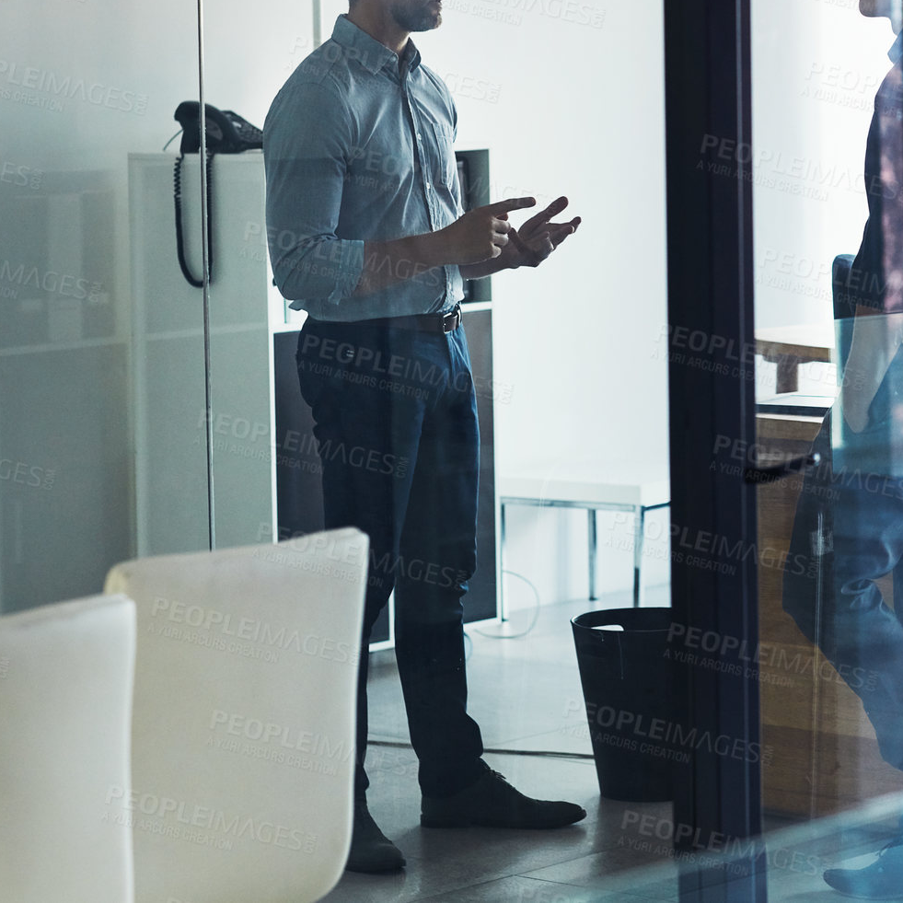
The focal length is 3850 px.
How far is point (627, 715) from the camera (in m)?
7.755
